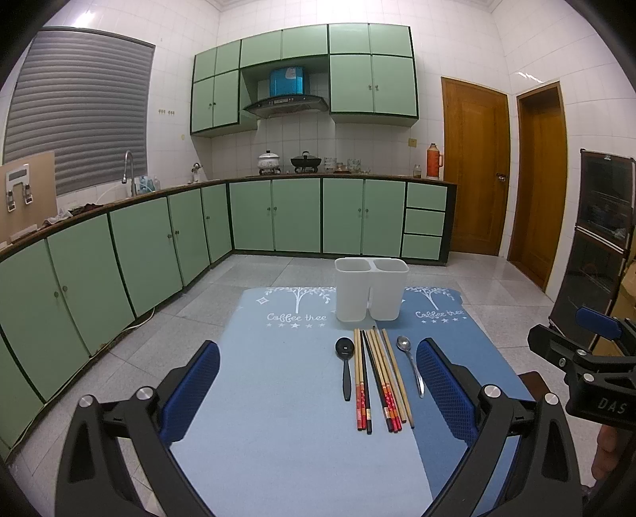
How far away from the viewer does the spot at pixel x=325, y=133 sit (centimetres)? Roughly 228.1cm.
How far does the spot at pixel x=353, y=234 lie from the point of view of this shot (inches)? Roughly 84.1in.
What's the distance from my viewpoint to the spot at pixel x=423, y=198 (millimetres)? Roughly 1878mm.
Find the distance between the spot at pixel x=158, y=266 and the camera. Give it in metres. Roughly 1.370m.
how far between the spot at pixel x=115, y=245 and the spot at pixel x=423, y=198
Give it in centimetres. Roughly 226.8cm.
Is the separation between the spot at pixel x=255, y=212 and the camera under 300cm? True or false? True.
